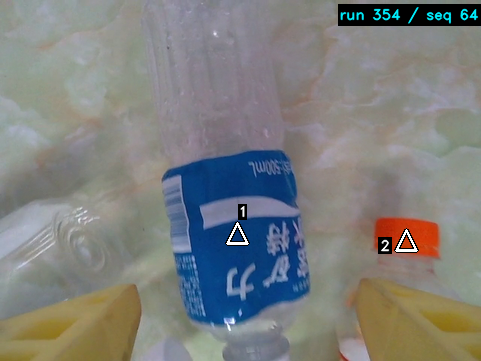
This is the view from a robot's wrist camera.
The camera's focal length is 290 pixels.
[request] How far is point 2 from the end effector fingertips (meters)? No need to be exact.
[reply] 0.10
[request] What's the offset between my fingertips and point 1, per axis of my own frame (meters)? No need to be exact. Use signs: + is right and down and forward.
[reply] +0.00, -0.01, +0.03
